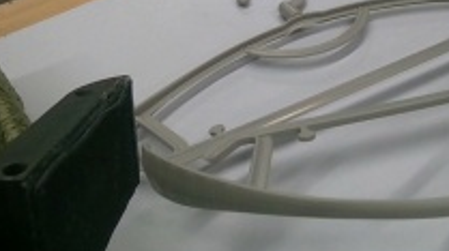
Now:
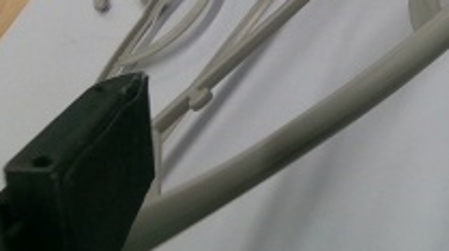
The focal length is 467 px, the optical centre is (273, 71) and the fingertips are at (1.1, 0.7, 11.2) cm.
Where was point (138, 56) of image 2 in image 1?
[264, 53]
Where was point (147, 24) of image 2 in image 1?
[280, 34]
